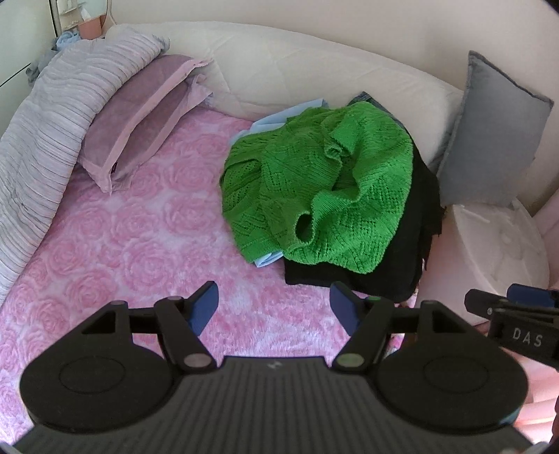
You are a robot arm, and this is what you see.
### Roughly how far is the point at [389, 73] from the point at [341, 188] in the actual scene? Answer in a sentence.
That's roughly 0.387 m.

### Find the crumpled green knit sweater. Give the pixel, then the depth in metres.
[321, 196], 0.392 m

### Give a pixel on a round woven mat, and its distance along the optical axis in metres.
I can't find the round woven mat in this picture.

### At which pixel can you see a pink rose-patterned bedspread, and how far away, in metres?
[133, 244], 0.508 m

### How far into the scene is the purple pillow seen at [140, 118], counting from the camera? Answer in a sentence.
The depth is 0.561 m.

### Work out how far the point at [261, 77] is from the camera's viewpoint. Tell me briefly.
Looks like 0.634 m.

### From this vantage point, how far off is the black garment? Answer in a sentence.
It's roughly 0.415 m from the lens.

